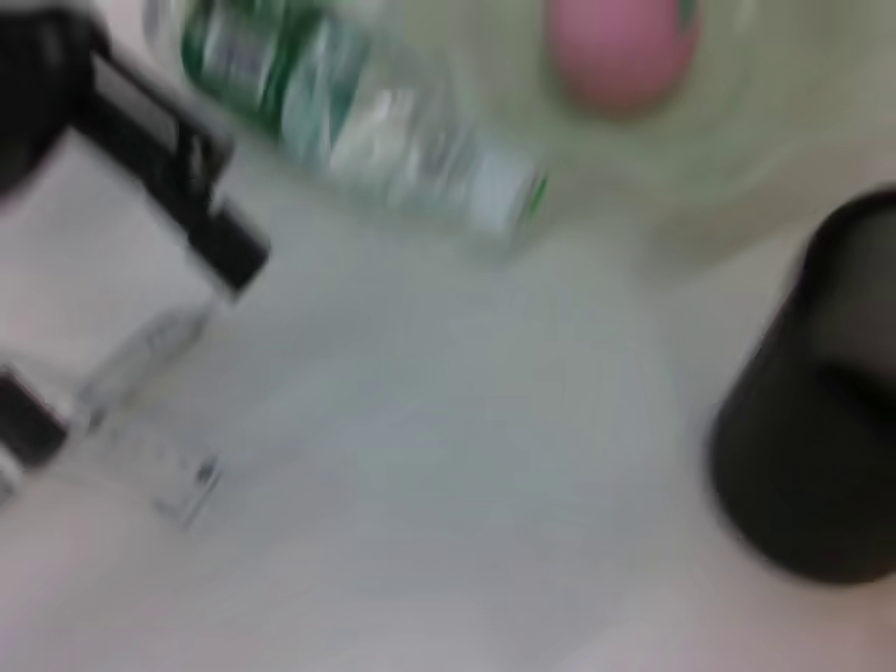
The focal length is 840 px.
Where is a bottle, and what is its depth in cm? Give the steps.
Position in the image: (353, 104)
Edges: (300, 164), (389, 37)
Apparent size = √((389 − 300)² + (164 − 37)²) = 155 px
Real size ≈ 5.8 cm
Depth = focal length × real size / apparent size = 840 × 5.8 / 155 = 31.4 cm
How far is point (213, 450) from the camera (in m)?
0.31
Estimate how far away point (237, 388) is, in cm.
31.9
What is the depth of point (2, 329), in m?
0.34
